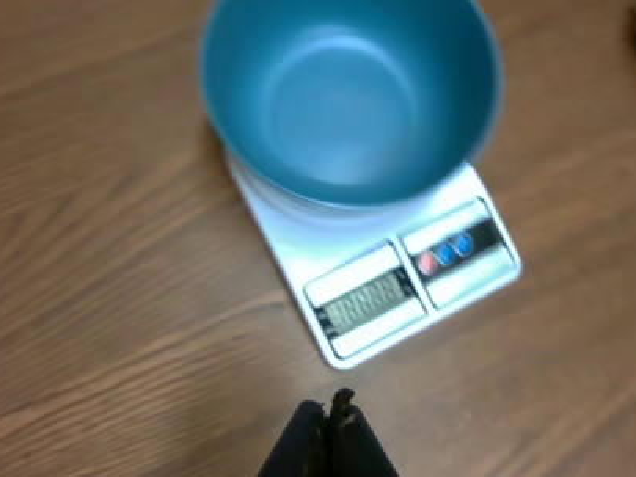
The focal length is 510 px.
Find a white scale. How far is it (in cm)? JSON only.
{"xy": [387, 267], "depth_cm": 33.9}
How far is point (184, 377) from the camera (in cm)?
33.0
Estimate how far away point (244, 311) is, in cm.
34.3
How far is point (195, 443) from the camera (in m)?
0.32
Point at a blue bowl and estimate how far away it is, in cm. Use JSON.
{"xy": [352, 74], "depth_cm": 34.0}
